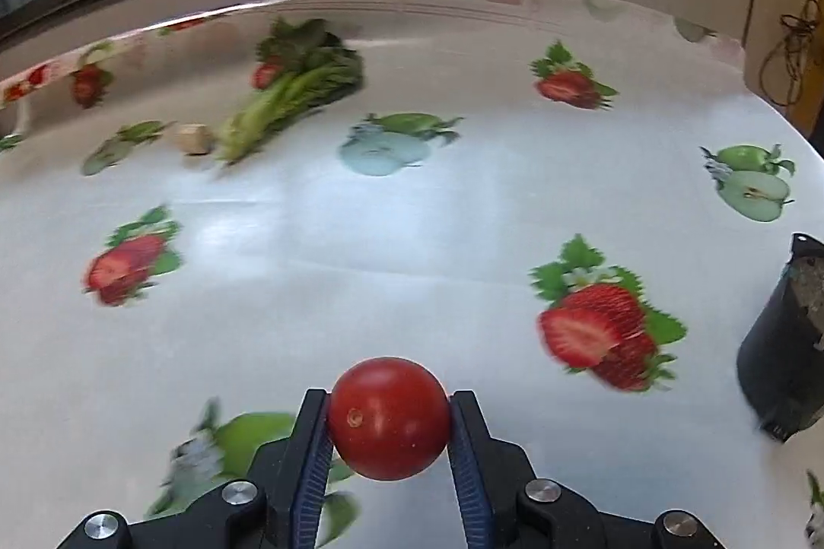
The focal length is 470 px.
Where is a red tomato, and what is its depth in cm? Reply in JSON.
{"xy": [389, 410], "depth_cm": 10.2}
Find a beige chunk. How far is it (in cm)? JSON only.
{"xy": [194, 138], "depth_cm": 33.0}
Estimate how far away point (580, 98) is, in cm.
34.8
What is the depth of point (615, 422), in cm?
16.4
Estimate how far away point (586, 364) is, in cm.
18.4
